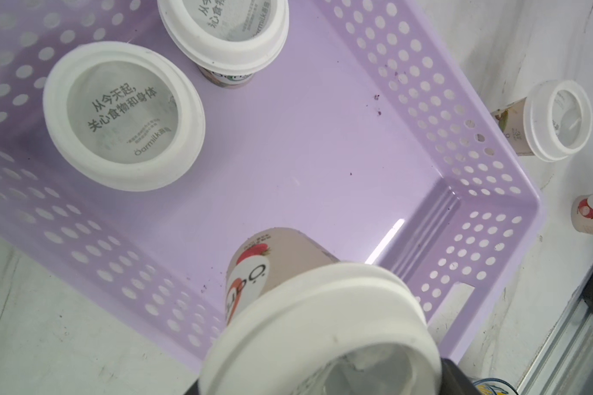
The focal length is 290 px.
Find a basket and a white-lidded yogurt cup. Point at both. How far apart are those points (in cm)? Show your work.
Basket: pixel (356, 144), depth ≈ 27.3 cm
White-lidded yogurt cup: pixel (121, 101), depth ≈ 14.6 cm
Difference in the image plane ≈ 13.5 cm
Depth difference = 27.3 - 14.6 = 12.7 cm
Distance = sqrt(difference in the image plane^2 + depth difference^2) = sqrt(13.5^2 + 12.7^2) = 18.5 cm
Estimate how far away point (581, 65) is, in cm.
39.1
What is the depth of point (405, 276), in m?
0.299
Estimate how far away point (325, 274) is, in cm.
7.5
